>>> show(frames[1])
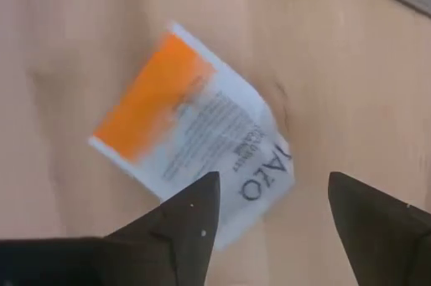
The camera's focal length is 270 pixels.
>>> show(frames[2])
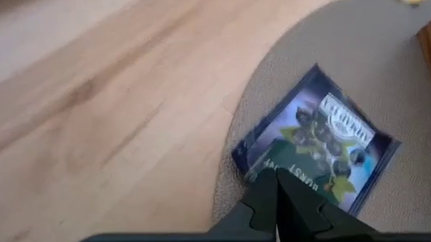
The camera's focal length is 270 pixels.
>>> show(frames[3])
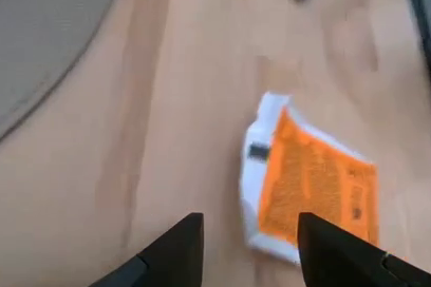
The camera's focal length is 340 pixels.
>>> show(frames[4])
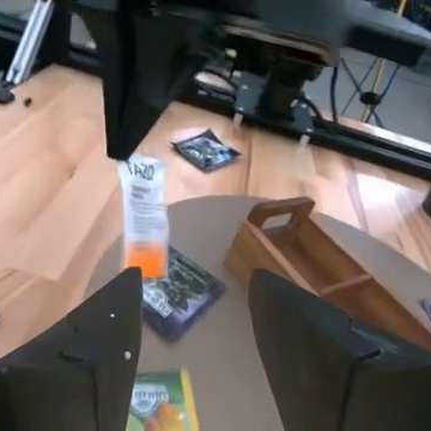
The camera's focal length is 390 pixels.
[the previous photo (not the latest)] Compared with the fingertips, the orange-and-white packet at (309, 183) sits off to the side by 2.7 cm to the right.
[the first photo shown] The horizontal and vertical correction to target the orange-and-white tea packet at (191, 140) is 3.8 cm to the left and 1.1 cm up.
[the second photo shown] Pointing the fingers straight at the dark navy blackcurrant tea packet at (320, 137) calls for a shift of 2.3 cm to the right and 1.0 cm up.
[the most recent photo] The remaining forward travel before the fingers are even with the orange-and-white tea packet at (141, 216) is 11.7 cm.
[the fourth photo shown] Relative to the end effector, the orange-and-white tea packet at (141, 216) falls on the left.
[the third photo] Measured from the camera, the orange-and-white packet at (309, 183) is 14.5 cm away.
